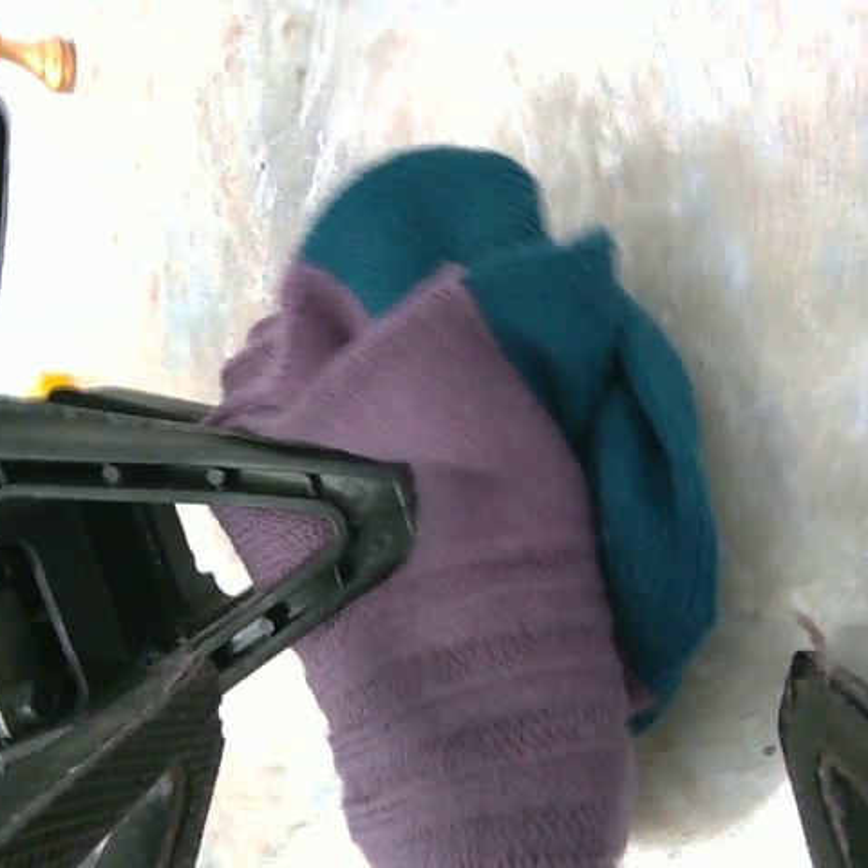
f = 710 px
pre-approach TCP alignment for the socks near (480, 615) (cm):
left: 0.3, then up: 0.8
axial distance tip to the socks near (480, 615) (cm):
0.6
